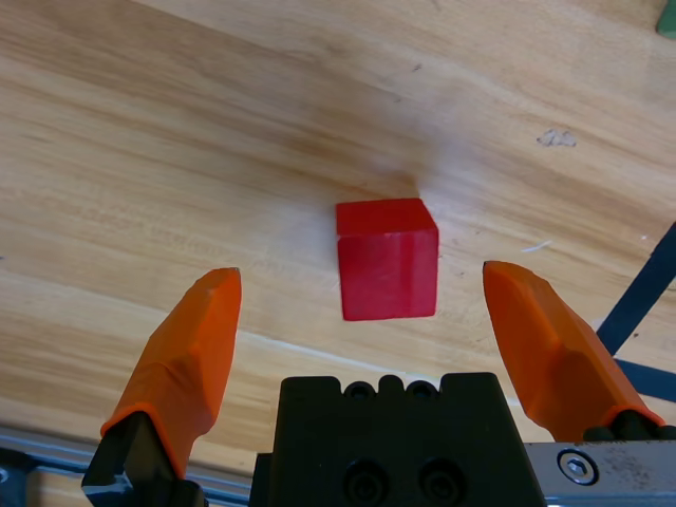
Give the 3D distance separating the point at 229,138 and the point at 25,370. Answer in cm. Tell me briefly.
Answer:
Looks like 18.6cm.
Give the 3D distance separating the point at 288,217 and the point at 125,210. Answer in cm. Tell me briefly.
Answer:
Looks like 7.8cm.
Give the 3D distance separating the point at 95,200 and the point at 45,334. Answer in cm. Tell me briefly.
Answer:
Looks like 9.0cm.
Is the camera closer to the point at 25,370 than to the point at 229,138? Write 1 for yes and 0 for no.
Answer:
0
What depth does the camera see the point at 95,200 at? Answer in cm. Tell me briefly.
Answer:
Maybe 19.3cm.
